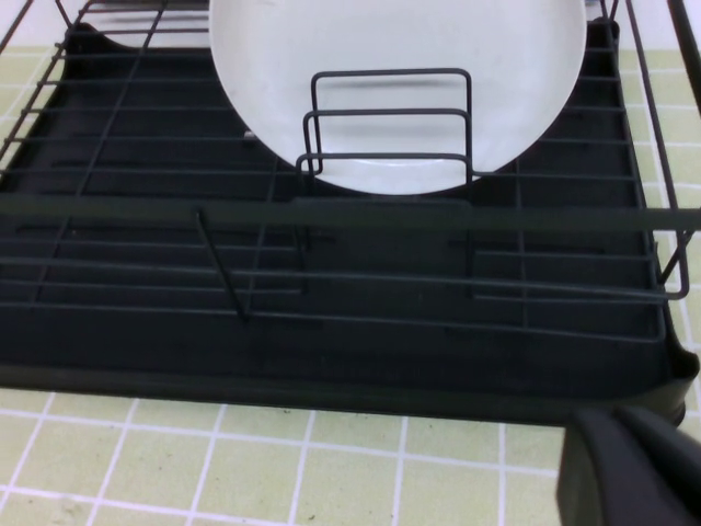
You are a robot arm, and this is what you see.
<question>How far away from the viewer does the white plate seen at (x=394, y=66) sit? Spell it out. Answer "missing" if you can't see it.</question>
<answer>fourteen inches</answer>
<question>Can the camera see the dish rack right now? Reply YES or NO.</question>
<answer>YES</answer>
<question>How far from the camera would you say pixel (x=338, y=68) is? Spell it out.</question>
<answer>fourteen inches</answer>
